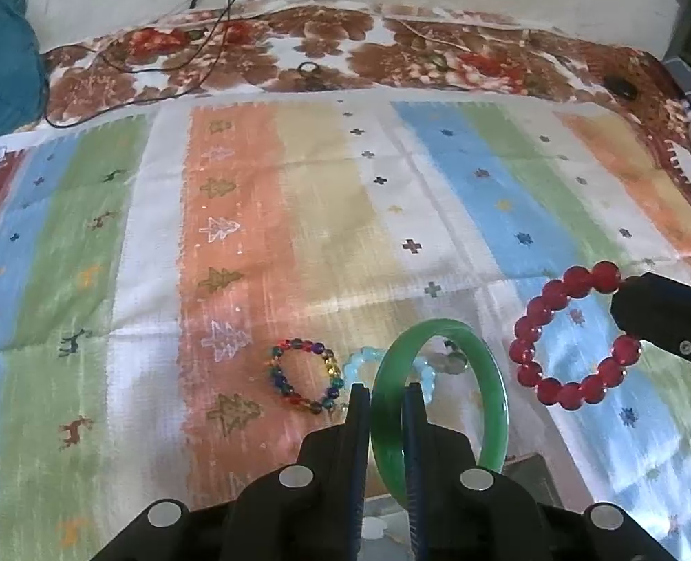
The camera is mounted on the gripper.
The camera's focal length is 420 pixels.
sensor-to-spot at (109,324) distance: 0.338 meters.
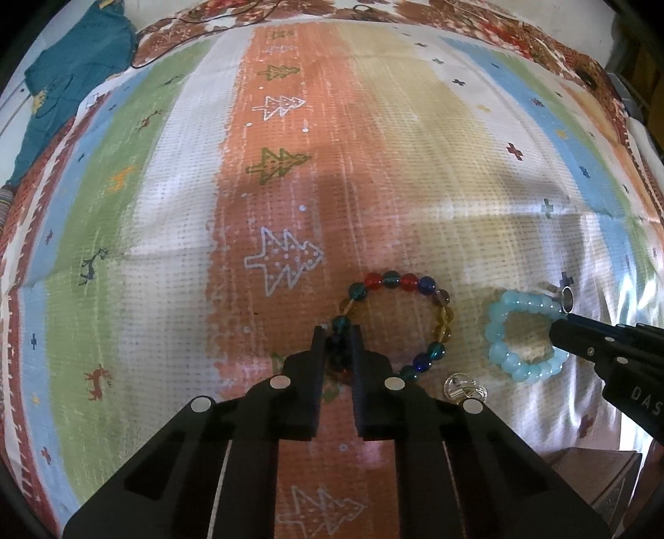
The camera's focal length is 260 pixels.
sensor-to-spot at (405,360) distance: 0.116 meters.
